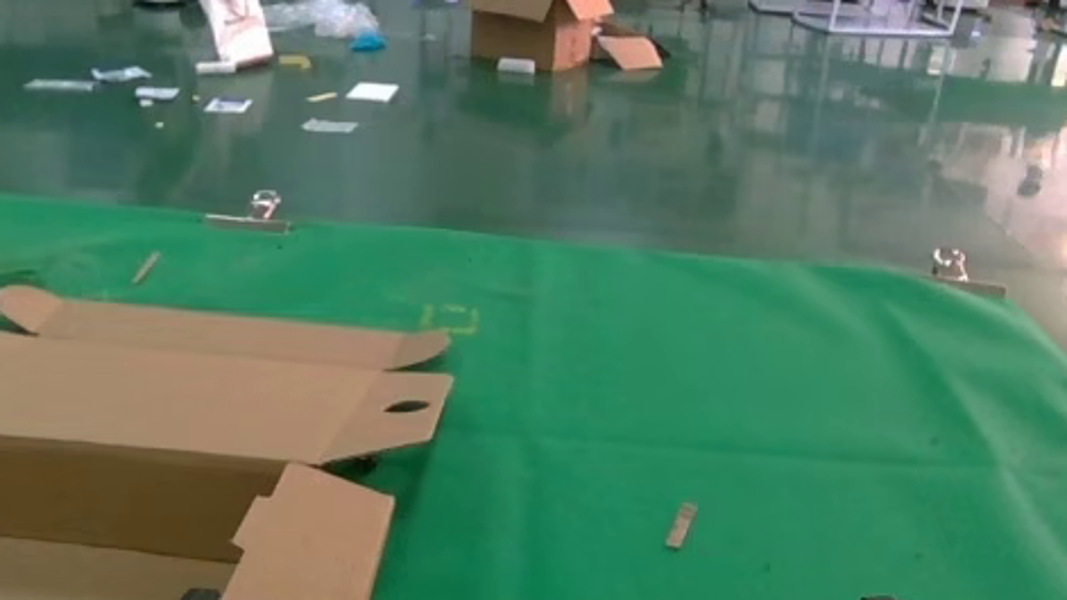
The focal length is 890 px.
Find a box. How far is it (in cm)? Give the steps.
Pixel: (542, 26)
Opposite edges: (471, 19), (595, 30)
Size in pixels = √((595 − 471)² + (30 − 19)²) = 124 px
Real size ≈ 57.9 cm
Depth = focal length × real size ÷ size in pixels = 890 × 57.9 ÷ 124 = 415.6 cm
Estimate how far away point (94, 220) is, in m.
0.745
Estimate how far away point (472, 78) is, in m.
3.838
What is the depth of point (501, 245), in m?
0.739
